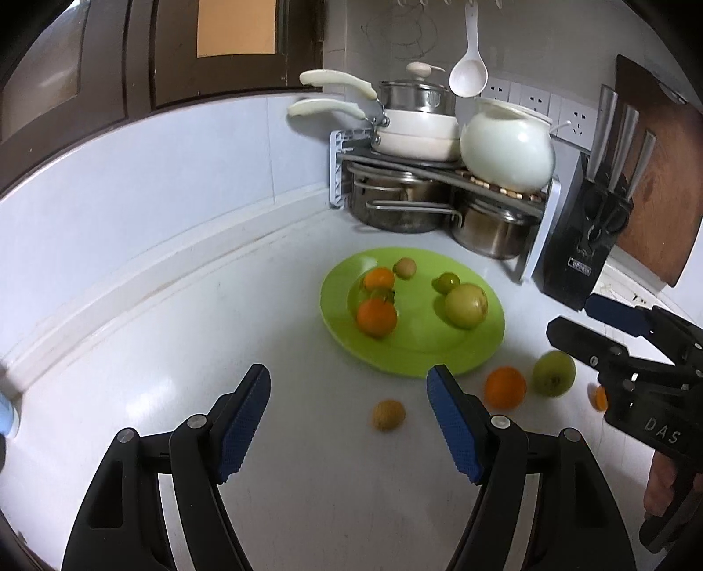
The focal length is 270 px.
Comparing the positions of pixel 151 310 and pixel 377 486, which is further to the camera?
pixel 151 310

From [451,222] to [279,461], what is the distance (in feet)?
1.473

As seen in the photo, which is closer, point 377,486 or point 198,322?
point 377,486

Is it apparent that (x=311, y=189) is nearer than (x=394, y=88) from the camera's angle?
No

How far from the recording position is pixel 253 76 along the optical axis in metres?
0.337

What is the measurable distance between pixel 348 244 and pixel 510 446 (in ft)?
1.311

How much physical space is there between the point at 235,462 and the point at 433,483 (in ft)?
0.551

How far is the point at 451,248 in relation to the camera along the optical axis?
438mm

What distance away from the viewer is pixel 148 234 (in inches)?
11.84

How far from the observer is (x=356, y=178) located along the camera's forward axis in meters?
0.436

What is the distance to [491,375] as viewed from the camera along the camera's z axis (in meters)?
0.217

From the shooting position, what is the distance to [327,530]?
140mm

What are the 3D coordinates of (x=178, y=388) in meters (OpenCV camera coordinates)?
(-0.170, 0.090, 0.221)

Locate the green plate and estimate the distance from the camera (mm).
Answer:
(462, 347), 259 mm

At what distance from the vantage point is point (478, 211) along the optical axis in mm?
384

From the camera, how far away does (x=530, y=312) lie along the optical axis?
0.317 meters

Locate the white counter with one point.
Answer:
(307, 482)

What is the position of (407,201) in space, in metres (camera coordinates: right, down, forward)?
(0.096, -0.160, 0.418)

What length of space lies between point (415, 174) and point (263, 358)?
341 millimetres
